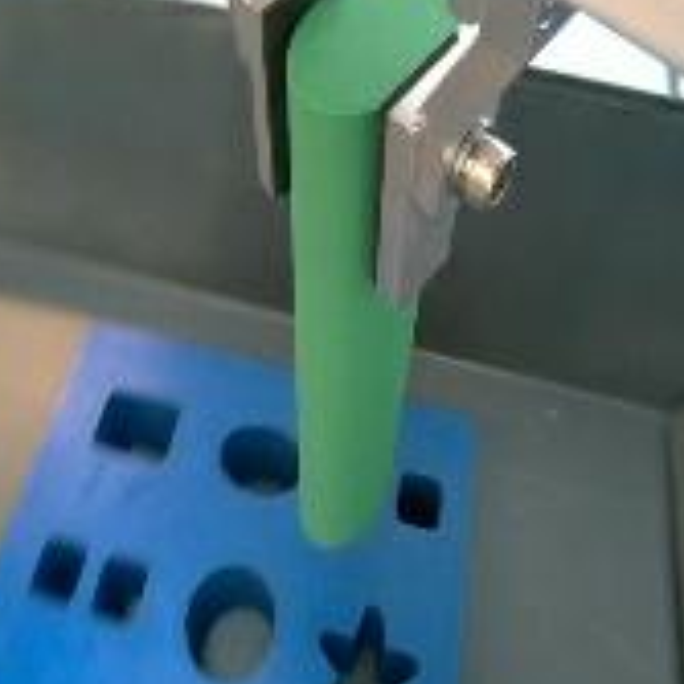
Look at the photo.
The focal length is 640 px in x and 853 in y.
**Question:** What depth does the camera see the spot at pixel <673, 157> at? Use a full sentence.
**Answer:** Relative to the camera, the spot at pixel <673, 157> sits at a depth of 33.9 centimetres.

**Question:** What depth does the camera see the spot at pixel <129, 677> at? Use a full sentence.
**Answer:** Relative to the camera, the spot at pixel <129, 677> sits at a depth of 28.8 centimetres.

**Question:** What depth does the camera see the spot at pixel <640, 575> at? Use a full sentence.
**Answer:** Relative to the camera, the spot at pixel <640, 575> sits at a depth of 37.3 centimetres.

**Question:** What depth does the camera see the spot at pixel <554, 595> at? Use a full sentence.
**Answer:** Relative to the camera, the spot at pixel <554, 595> sits at a depth of 36.6 centimetres.

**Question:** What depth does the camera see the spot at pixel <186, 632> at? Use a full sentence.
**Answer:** Relative to the camera, the spot at pixel <186, 632> sits at a depth of 30.1 centimetres.

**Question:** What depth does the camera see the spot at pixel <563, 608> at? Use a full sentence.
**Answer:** Relative to the camera, the spot at pixel <563, 608> sits at a depth of 36.3 centimetres.

